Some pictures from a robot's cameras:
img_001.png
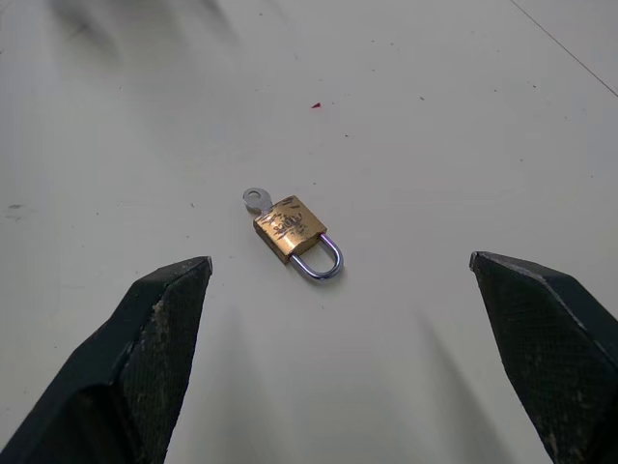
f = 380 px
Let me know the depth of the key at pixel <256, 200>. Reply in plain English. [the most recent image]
Maybe 0.180 m.
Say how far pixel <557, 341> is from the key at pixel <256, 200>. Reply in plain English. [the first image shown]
Straight line: 0.136 m.
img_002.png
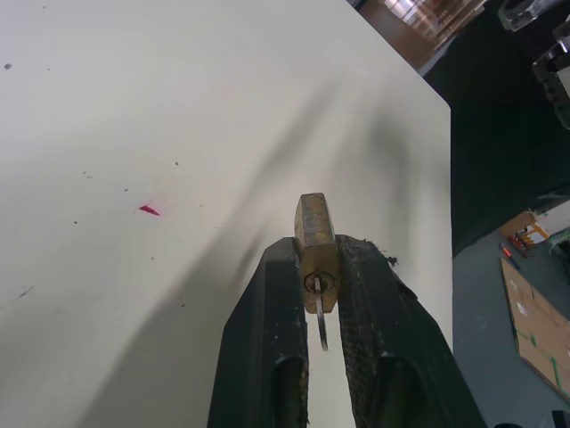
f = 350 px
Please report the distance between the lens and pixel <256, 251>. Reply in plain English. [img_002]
It's about 0.151 m away.
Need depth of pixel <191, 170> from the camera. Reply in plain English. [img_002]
About 0.153 m.
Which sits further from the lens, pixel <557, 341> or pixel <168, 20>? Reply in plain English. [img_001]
Pixel <168, 20> is the farther one.
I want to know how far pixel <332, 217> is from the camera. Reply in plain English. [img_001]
I'd estimate 0.181 m.
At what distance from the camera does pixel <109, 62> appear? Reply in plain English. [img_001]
0.216 m.
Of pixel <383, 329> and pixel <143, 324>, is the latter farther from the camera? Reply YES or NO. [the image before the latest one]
NO
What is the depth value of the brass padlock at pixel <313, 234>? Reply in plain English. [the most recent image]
The brass padlock at pixel <313, 234> sits about 0.087 m away.
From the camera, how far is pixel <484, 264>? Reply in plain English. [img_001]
Its depth is about 0.096 m.
